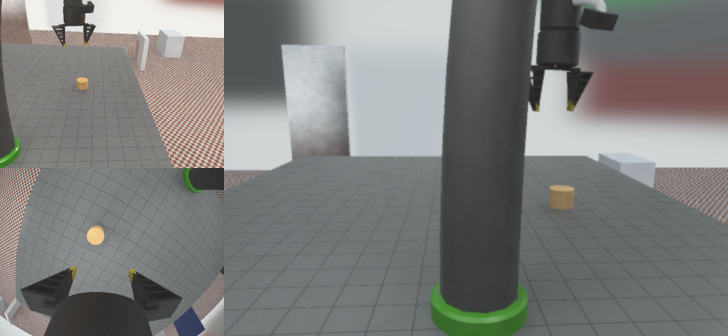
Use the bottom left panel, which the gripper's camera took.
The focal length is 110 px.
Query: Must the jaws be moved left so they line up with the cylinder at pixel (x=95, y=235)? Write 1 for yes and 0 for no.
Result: 1
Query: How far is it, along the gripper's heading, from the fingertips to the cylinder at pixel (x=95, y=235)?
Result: 13.4 centimeters more.
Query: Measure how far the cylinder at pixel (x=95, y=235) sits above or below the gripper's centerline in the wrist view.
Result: Nudge it 1.6 centimeters up.
